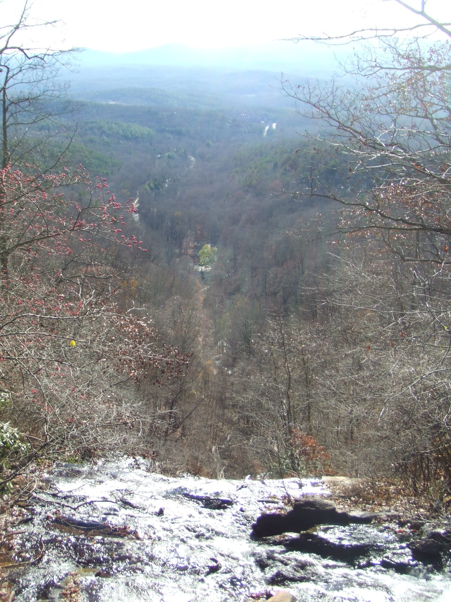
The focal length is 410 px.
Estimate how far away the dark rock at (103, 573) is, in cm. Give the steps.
Edges: (94, 575), (113, 575)
Actual span ≈ 26.6 cm
Apparent span = 113 - 94 = 19 px
Depth = focal length * actual span / apparent span = 410 * 26.6 / 19 = 574.0 cm
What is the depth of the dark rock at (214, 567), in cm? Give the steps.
Edges: (210, 557), (210, 574)
Actual span ≈ 26.4 cm
Apparent span = 574 - 557 = 17 px
Depth = focal length * actual span / apparent span = 410 * 26.4 / 17 = 636.7 cm
